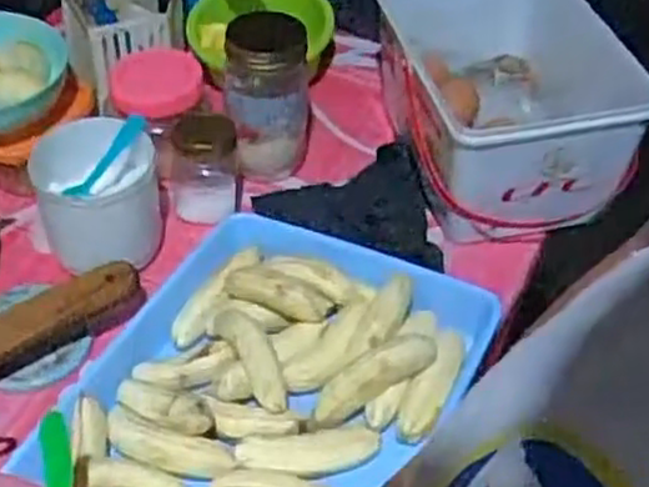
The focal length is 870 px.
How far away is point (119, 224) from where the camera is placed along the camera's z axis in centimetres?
72.0

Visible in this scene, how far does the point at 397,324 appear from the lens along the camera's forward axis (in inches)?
24.98

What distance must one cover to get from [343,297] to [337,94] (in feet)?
0.98

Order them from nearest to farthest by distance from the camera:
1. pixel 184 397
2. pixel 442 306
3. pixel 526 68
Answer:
pixel 184 397 < pixel 442 306 < pixel 526 68

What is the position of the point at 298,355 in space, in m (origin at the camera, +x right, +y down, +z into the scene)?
(-0.019, 0.082, 0.645)

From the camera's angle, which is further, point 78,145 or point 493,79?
point 493,79

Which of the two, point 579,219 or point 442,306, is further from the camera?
point 579,219

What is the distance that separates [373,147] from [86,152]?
27.7 cm

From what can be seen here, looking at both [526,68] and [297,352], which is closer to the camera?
[297,352]

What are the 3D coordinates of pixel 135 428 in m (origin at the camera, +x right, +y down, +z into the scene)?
(-0.130, 0.127, 0.592)

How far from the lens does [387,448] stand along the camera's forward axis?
59.1 cm

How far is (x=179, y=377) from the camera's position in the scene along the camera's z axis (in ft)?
2.07

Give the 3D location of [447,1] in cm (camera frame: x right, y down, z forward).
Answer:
(11.1, -22.0, 80.9)

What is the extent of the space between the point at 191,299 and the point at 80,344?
0.301 ft

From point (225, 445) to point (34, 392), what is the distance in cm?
16.1

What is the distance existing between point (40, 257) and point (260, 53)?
0.25 meters

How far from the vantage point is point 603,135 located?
67.1cm

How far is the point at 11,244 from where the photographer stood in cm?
71.7

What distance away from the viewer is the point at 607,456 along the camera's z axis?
0.23m

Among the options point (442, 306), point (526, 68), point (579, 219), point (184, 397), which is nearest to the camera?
point (184, 397)

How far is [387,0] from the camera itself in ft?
2.60

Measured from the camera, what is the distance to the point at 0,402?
0.63m

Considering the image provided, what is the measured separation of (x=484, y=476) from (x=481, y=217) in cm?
47.3
